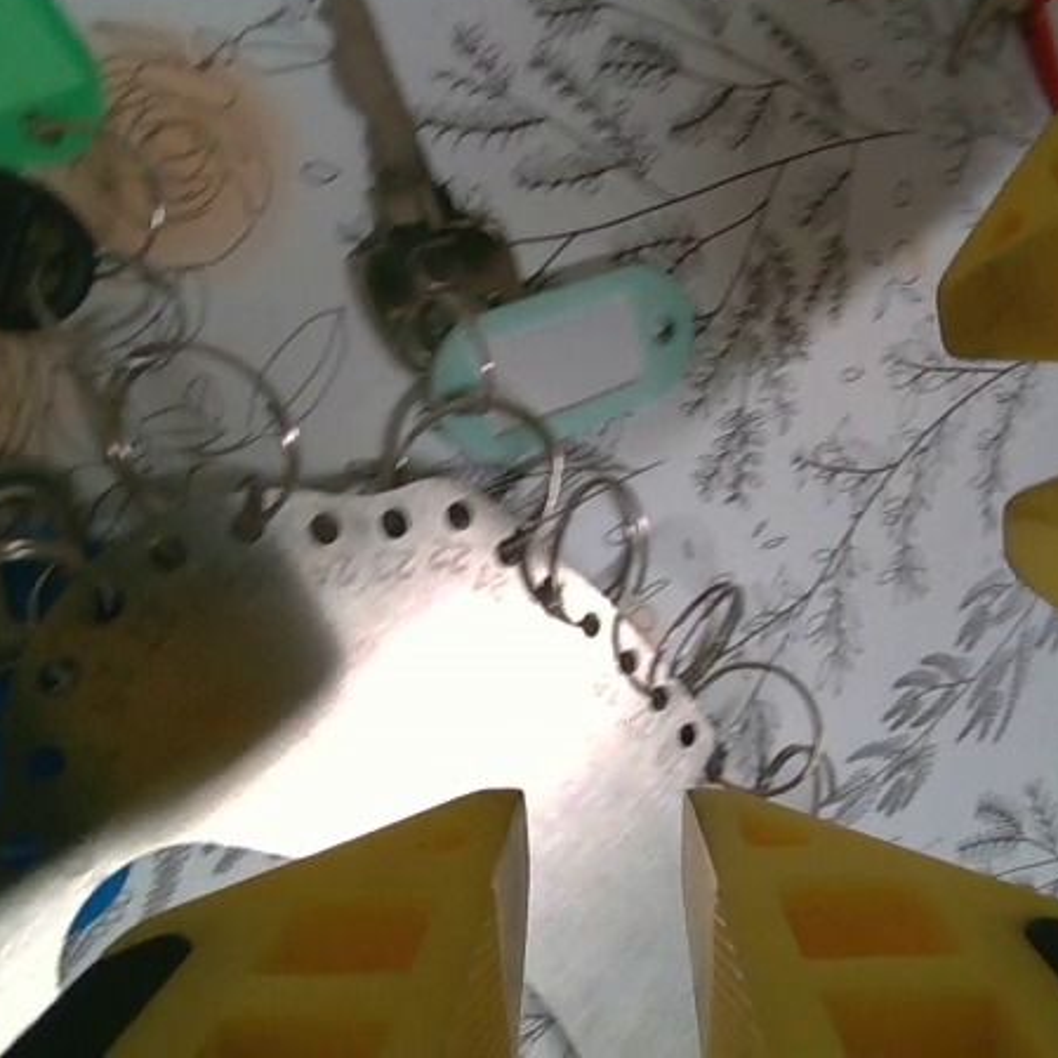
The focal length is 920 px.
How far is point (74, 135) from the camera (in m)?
0.107
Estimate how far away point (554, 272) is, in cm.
14.4
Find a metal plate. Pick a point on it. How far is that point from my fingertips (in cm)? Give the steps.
Where the fingertips would meet: at (607, 829), depth ~ 9.4 cm
Metal plate: at (291, 691), depth ~ 12.2 cm
Forward = object depth - fingertip depth = 12.2 - 9.4 = 2.8 cm
Right of the fingertips ~ -4.2 cm
Down from the fingertips ~ -0.8 cm
Straight-line distance = sqrt(forward**2 + right**2 + down**2) = sqrt(2.8**2 + (-4.2)**2 + (-0.8)**2) = 5.1 cm
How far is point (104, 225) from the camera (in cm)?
11.0
